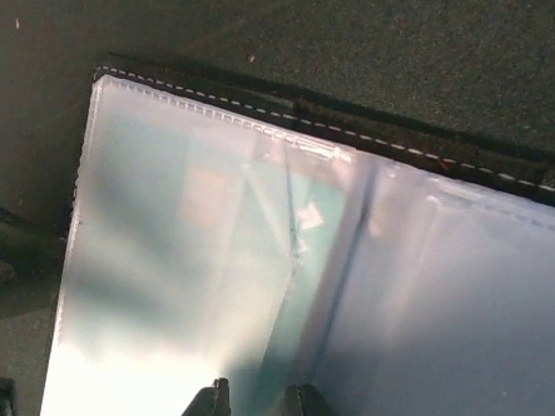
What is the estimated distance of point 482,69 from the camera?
81 mm

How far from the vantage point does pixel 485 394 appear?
7.7cm

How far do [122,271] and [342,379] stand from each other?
52 mm

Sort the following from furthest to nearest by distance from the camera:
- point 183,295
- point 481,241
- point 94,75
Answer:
point 94,75, point 183,295, point 481,241

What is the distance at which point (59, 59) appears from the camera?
0.414 ft

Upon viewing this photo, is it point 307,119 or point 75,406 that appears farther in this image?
point 75,406

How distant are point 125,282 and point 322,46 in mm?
63

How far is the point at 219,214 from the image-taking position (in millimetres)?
93

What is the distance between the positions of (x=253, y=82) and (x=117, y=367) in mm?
70

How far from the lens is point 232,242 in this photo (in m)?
0.09

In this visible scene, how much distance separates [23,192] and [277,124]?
0.08 metres

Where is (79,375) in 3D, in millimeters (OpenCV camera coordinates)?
(-48, 41, 113)

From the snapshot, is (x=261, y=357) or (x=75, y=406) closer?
(x=261, y=357)

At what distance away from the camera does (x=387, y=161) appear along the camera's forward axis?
83mm

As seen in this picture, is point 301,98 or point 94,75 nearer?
point 301,98

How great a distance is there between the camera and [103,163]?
0.11 meters

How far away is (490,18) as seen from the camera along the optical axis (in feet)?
0.26

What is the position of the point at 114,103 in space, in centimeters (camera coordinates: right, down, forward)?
(-3.5, -2.2, 10.4)

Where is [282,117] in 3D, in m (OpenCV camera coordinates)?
(0.001, -0.017, 0.097)

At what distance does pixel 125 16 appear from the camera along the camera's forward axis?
11.5 centimetres

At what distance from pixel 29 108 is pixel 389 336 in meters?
0.11

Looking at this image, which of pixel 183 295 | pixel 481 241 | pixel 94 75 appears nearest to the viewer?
pixel 481 241

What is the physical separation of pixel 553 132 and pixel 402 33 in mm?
29
